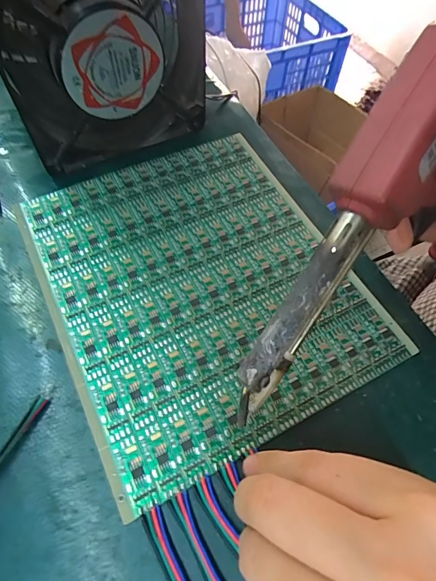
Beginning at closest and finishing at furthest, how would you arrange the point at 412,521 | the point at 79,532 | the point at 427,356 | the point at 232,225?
the point at 412,521
the point at 79,532
the point at 427,356
the point at 232,225

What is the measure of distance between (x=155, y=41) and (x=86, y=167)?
0.09 meters

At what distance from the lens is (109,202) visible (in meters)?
0.24

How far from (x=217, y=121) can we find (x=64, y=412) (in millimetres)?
235

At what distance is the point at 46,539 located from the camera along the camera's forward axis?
0.15 meters

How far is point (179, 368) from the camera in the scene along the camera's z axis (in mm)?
193

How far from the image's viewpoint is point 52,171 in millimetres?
256

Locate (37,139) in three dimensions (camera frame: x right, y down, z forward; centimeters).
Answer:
(-11.2, -9.4, 23.7)

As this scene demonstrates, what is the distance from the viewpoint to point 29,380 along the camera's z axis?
190 millimetres

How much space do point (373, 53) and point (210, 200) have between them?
1.94m

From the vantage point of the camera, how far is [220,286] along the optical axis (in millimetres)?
219

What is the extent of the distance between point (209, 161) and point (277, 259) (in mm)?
93

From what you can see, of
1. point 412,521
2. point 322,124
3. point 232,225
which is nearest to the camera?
point 412,521

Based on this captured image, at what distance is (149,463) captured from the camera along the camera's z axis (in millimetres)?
170

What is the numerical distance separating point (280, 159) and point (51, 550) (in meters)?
0.26

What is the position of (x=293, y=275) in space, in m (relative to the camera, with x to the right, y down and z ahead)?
(0.045, -0.009, 0.224)

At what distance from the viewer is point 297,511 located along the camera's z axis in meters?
0.11

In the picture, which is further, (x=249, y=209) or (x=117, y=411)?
(x=249, y=209)

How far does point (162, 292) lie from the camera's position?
216 mm

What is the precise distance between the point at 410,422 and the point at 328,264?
0.314ft

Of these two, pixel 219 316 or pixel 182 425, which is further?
pixel 219 316

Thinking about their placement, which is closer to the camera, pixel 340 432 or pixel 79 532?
pixel 79 532

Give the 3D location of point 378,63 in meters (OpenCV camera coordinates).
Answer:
(0.713, -1.006, 1.658)
